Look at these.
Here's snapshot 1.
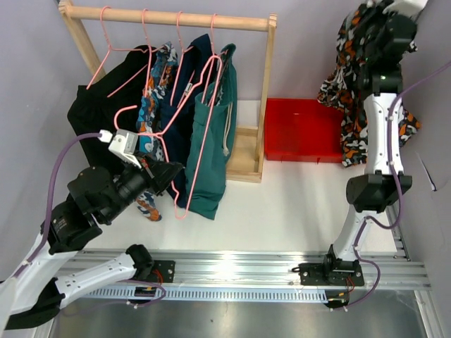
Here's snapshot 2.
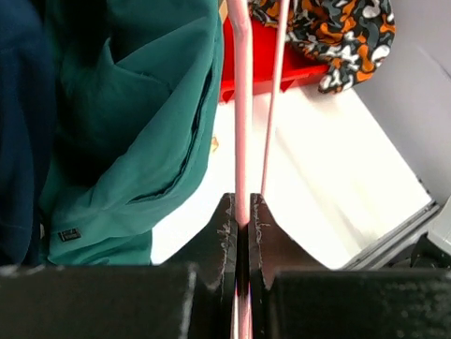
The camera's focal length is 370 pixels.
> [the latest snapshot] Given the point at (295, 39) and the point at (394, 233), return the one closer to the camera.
point at (394, 233)
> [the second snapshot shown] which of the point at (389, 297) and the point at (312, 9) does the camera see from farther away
point at (312, 9)
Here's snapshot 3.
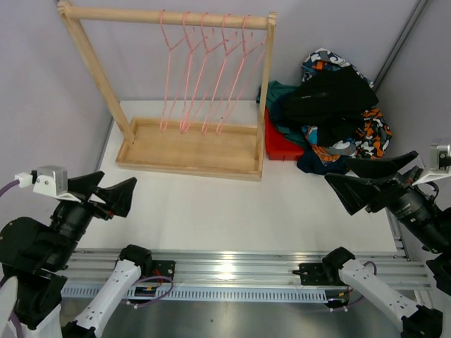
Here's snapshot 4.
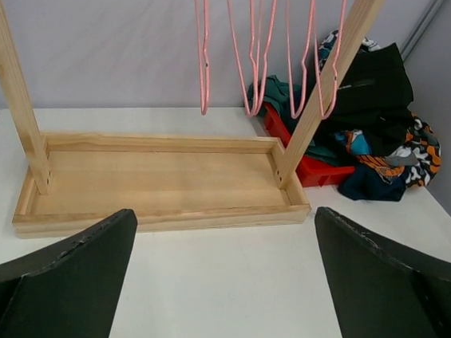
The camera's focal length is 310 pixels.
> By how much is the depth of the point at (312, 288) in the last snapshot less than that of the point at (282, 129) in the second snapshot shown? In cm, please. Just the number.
12.7
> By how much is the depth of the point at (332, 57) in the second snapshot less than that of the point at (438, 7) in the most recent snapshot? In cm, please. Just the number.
11.6
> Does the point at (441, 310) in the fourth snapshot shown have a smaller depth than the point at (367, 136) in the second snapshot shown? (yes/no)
yes
